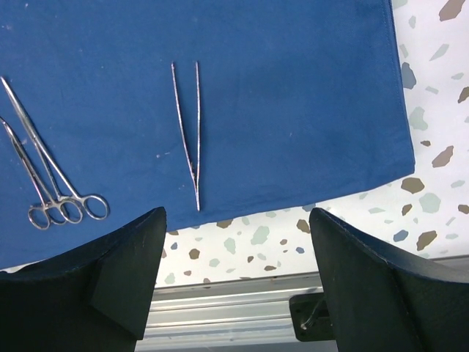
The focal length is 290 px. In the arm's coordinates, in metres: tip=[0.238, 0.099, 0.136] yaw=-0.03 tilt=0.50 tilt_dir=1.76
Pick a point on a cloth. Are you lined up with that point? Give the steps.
Cloth: pixel (305, 126)
Where the gripper would land: (254, 150)
Error right in the image: about 0.042 m
Error up in the image: about 0.023 m
Image right, in the arm's axes = (cos(yaw), sin(yaw)) = (cos(-0.03), sin(-0.03)) = (1.000, -0.030)
Image up, in the arm's axes = (-sin(yaw), cos(yaw)) = (0.030, 1.000)
Move = error right * image right + error up * image up = 0.042 * (1.000, -0.030) + 0.023 * (0.030, 1.000) = (0.043, 0.022) m
Goal = tip + move = (0.238, 0.099) + (0.043, 0.022) = (0.281, 0.121) m
Length of the move = sqrt(0.043^2 + 0.022^2) = 0.048 m
Lined up (within 0.02 m)? 0.048 >= 0.02, so no
